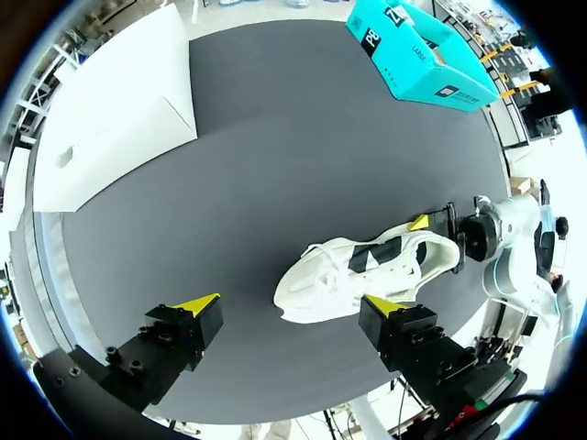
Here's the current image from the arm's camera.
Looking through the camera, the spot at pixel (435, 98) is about 0.292 m away.
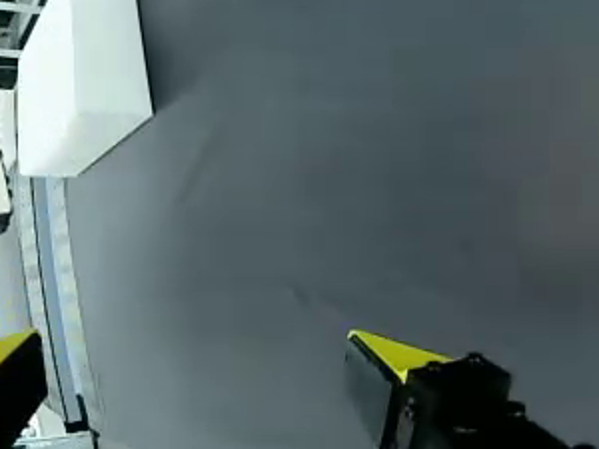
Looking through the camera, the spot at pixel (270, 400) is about 0.517 m away.
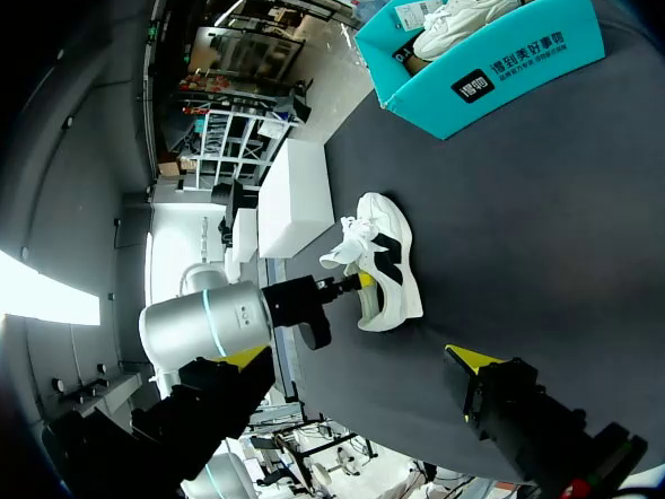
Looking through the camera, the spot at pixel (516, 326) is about 0.257 m away.
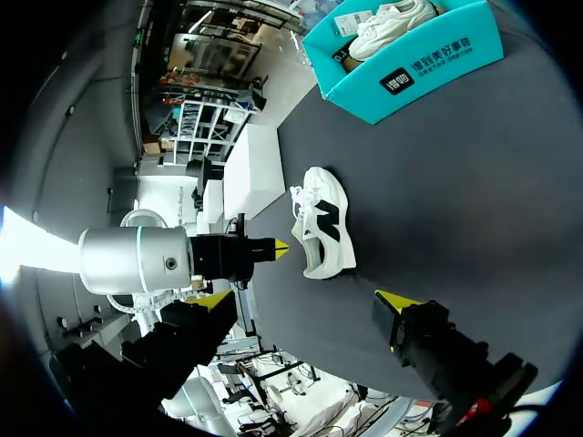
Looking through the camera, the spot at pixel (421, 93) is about 0.265 m away.
